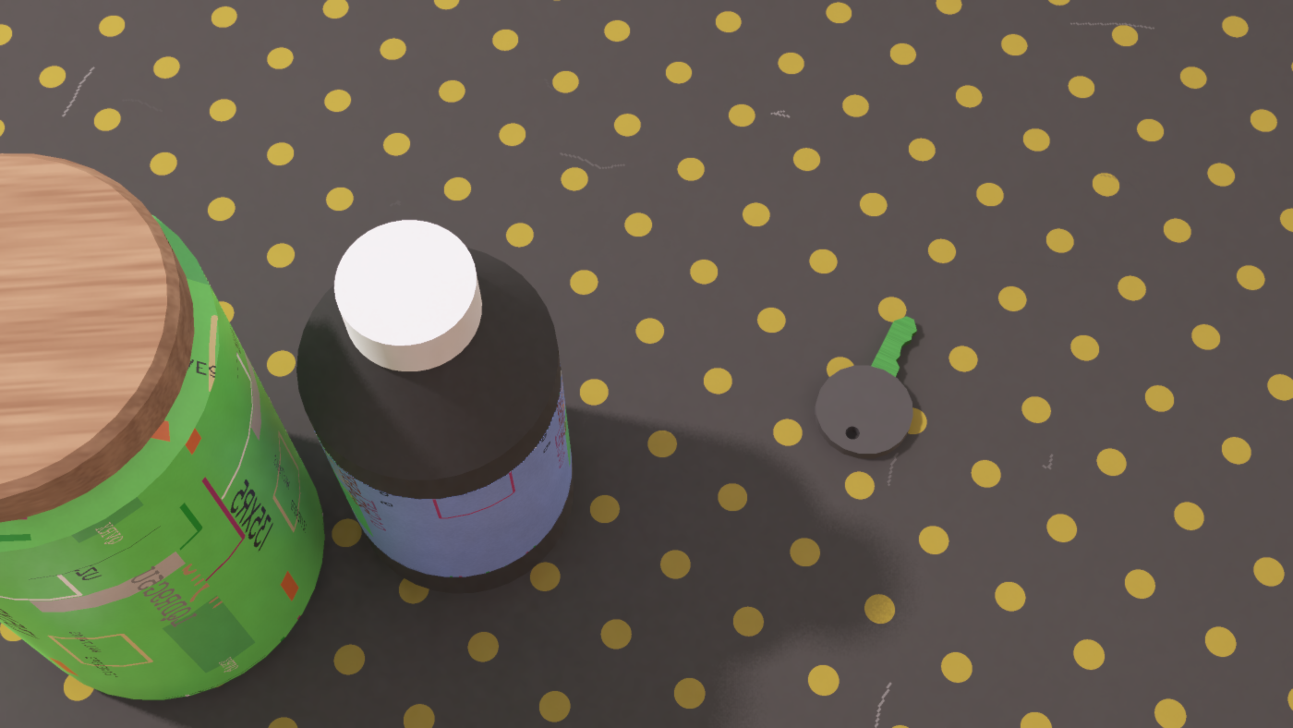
hey which is further back, the key @ 868,401 or the bottle @ 441,407
The key.
From the camera's point of view, is the spot at 1249,239 or the spot at 441,513 farther away?
The spot at 1249,239.
What is the true 3D distance from the spot at 690,335 to the key @ 868,401? In cm, please.
5.5cm.
Distance of the spot at 690,335 from the lens? In cm, please.
48.0cm.
At what distance from the camera does the spot at 204,671 appear? In cm, please.
41.6cm.
Between the spot at 1045,711 and the spot at 114,268, which is further from where the shot was taken?
The spot at 1045,711.
Find the real distance, not the image one, between the bottle @ 441,407 and the spot at 204,671. In cm, please.
11.1cm.
From the camera, how far is the spot at 1099,531? In cm, please.
45.4cm.
